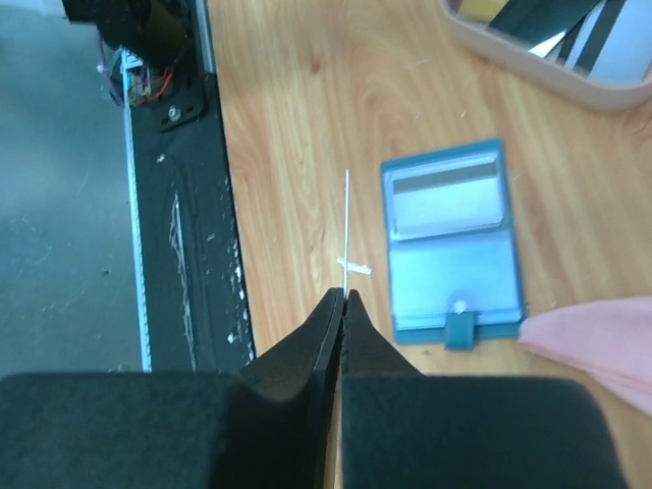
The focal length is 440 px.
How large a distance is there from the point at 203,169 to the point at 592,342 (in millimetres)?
395

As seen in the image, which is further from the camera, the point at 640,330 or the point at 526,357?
the point at 526,357

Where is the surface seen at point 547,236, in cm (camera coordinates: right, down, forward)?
(17.0, -0.6, 32.2)

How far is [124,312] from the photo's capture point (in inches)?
18.98

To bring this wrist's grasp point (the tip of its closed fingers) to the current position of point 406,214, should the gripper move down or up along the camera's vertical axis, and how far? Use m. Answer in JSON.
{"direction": "up", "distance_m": 0.044}

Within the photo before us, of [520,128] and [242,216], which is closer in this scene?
[520,128]

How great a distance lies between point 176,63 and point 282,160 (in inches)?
7.31

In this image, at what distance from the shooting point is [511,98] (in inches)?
13.88

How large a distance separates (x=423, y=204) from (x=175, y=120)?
0.988 ft

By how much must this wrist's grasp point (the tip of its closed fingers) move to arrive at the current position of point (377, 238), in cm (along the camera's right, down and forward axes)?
(3.9, -2.4, 23.1)

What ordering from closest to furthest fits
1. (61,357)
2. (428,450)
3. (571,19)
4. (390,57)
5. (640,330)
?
(428,450)
(640,330)
(571,19)
(390,57)
(61,357)

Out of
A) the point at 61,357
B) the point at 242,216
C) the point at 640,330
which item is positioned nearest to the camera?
the point at 640,330

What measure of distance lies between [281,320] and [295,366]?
1.073ft

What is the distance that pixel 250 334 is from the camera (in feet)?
1.37

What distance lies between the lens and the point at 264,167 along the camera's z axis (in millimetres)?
446

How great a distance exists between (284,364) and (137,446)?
2.14 inches

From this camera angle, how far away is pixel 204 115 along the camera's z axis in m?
0.49

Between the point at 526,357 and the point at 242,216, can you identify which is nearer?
the point at 526,357

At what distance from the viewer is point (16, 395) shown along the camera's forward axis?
0.114 feet

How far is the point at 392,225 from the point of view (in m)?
0.37

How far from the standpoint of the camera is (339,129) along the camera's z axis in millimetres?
417

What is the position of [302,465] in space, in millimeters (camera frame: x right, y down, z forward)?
(-3, 29, 59)

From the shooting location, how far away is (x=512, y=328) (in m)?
0.32

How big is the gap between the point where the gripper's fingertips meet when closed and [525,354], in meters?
0.23

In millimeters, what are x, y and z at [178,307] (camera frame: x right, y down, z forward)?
(-147, 63, 453)

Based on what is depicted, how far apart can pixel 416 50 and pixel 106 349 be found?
43.8cm

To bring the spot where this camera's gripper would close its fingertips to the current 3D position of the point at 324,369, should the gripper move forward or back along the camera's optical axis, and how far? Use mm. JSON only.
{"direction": "back", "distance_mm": 68}
